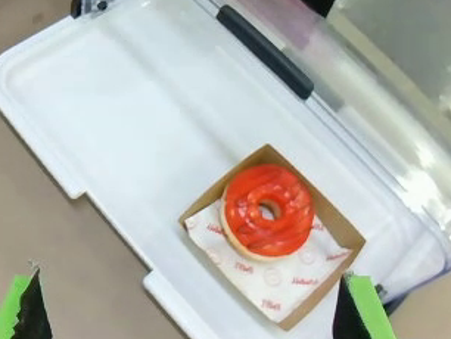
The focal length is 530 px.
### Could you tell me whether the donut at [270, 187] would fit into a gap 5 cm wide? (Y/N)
N.

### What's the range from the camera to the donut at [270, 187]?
Around 50.3 cm.

